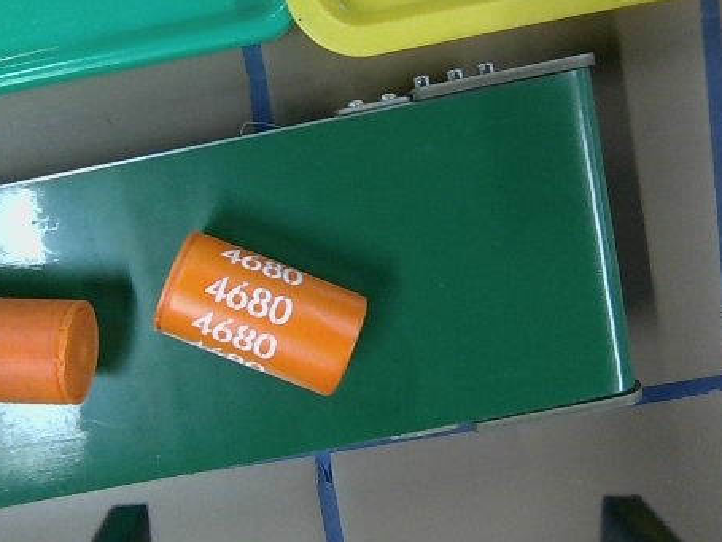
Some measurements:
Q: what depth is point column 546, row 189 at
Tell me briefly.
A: About 330 millimeters.
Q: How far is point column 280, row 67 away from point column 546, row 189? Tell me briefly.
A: Roughly 151 millimeters in a straight line.
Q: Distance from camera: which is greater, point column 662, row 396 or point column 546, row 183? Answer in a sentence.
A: Point column 662, row 396 lies farther out.
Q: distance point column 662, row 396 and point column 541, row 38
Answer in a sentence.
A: I get 209 millimeters.
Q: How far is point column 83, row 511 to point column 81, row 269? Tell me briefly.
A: About 173 millimeters, straight-line.
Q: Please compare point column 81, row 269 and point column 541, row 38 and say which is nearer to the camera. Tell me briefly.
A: Point column 81, row 269, by the look of it.
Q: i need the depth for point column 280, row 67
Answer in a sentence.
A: The depth is 381 millimeters.
